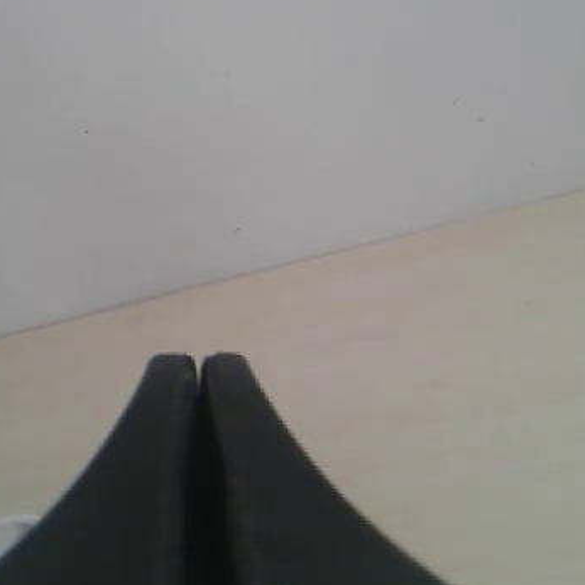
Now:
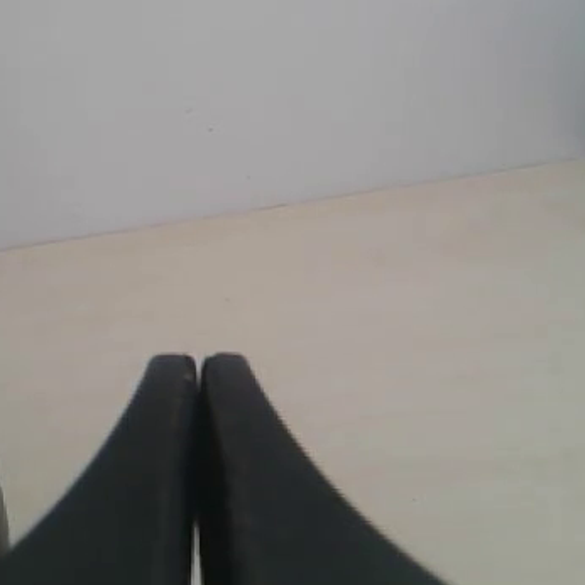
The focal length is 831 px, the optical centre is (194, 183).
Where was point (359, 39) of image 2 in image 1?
out of view
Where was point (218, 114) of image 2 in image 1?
[496, 99]
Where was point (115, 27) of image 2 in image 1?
[373, 26]
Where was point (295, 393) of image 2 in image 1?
out of view
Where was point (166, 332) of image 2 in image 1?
[467, 342]
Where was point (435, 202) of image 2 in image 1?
out of view
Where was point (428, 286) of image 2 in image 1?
out of view
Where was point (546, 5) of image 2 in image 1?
out of view
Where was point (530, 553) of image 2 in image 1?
out of view
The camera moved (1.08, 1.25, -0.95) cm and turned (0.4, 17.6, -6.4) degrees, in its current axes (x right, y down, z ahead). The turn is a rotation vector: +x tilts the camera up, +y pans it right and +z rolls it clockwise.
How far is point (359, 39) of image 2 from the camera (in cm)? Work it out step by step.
Match in image 1: out of view, so can't triangulate
Depth ≈ 64.5 cm
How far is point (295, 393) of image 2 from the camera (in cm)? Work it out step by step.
Match in image 1: out of view, so can't triangulate
Depth ≈ 47.2 cm
